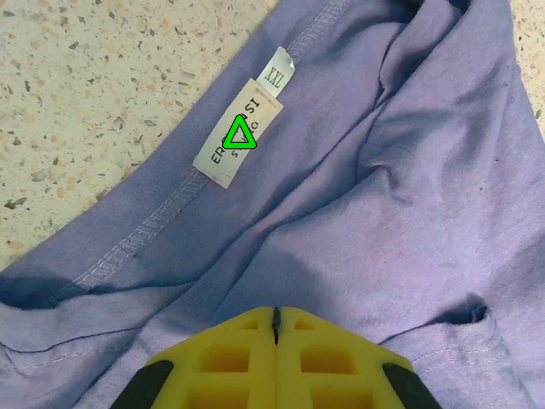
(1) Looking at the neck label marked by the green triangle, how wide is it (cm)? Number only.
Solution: 1.7
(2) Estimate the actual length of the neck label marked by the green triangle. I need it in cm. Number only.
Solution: 5.5
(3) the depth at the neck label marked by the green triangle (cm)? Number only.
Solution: 13.0
